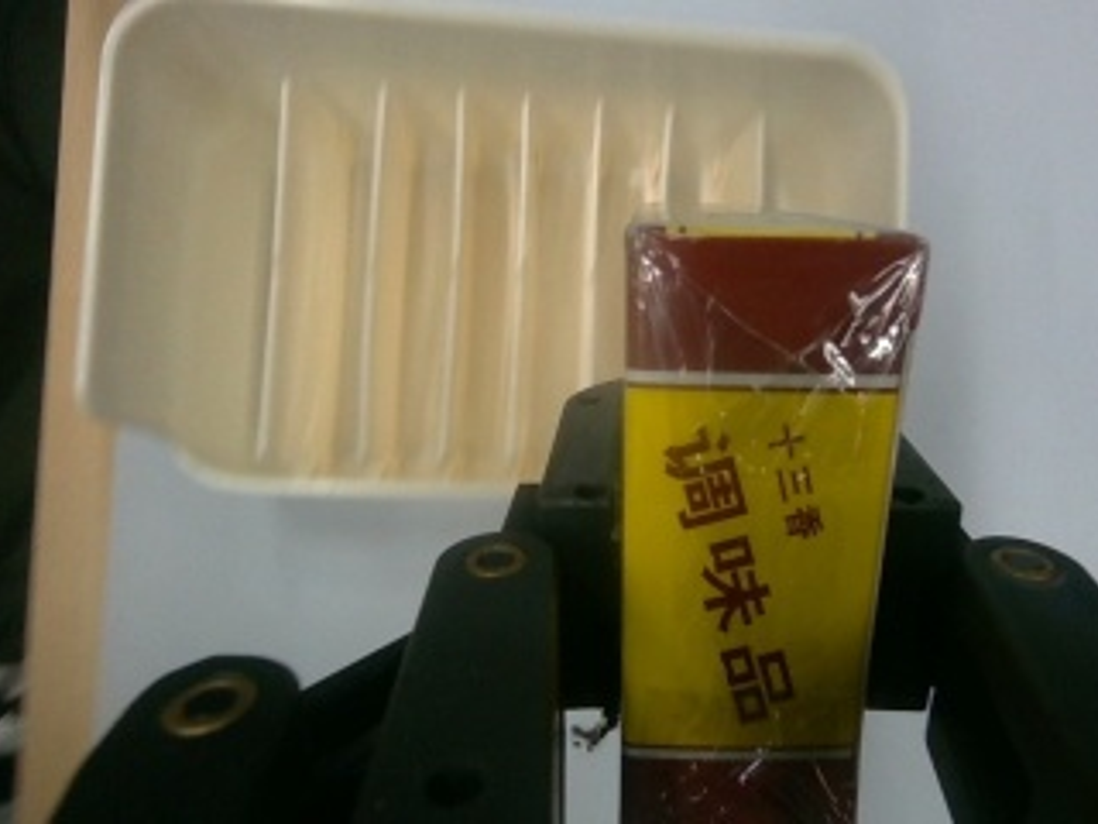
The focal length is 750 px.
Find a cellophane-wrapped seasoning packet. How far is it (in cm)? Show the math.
Location: (777, 300)
Edge pixels: (626, 518), (883, 523)
Apparent span = sqrt((883 - 626)^2 + (523 - 518)^2) = 257 px
Physical span: about 2.4 cm
Depth = focal length * physical span / apparent span = 750 * 2.4 / 257 = 7.0 cm
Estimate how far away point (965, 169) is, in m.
0.333
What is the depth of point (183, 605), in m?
0.283
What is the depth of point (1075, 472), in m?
0.329
